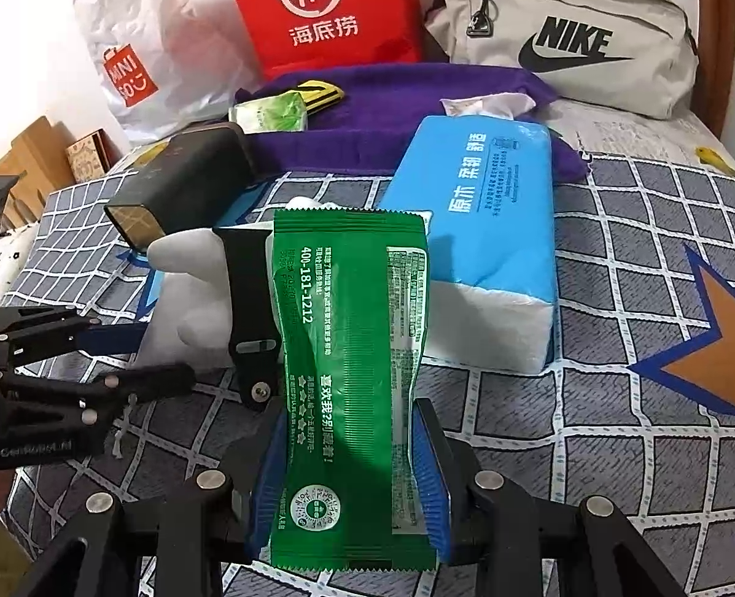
the green foil packet at (x=349, y=361) camera range:
12 centimetres
pixel (x=212, y=210) distance from lens:
29 centimetres
range offset pixel (x=157, y=91) behind pixel (x=318, y=542):
32 centimetres
pixel (x=167, y=64) distance to camera:
39 centimetres
depth of pixel (x=609, y=127):
31 centimetres
Euclidean the green foil packet at (x=349, y=361)–pixel (x=609, y=127):
38 centimetres
measured depth of pixel (x=270, y=471):
8 centimetres
line length pixel (x=167, y=64) to pixel (x=212, y=210):
30 centimetres
